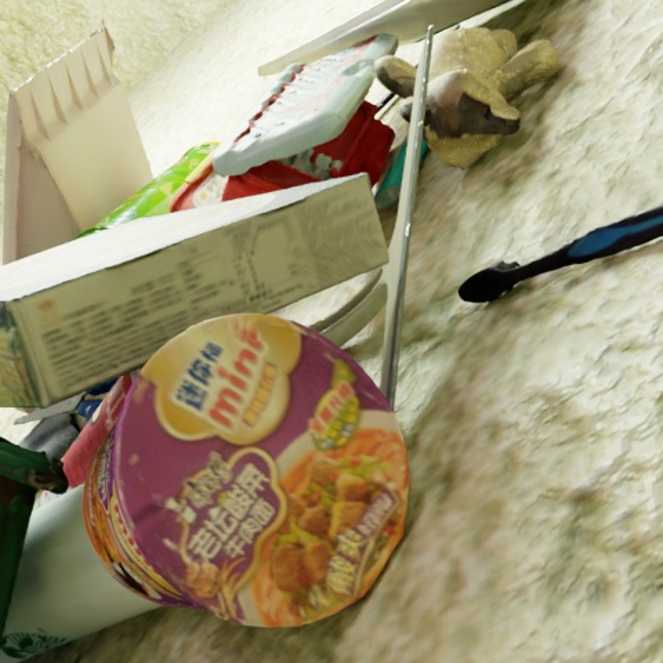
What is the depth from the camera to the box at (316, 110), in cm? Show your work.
Edge pixels: (215, 151), (390, 150)
Actual size parallel to the image plane ≈ 10.5 cm
Apparent size = sqrt((390 - 215)^2 + (151 - 150)^2) = 175 px
Focal length ≈ 1270 px
Depth = focal length * actual size / apparent size = 1270 * 10.5 / 175 = 76.2 cm
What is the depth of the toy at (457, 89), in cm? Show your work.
Edge pixels: (426, 141), (553, 45)
Actual size parallel to the image plane ≈ 9.2 cm
Apparent size = sqrt((553 - 426)^2 + (141 - 45)^2) = 159 px
Depth = focal length * actual size / apparent size = 1270 * 9.2 / 159 = 73.5 cm
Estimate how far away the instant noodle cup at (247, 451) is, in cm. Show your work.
Edge pixels: (83, 483), (409, 481)
Actual size parallel to the image plane ≈ 12.4 cm
Apparent size = sqrt((409 - 83)^2 + (483 - 481)^2) = 326 px
Depth = focal length * actual size / apparent size = 1270 * 12.4 / 326 = 48.3 cm
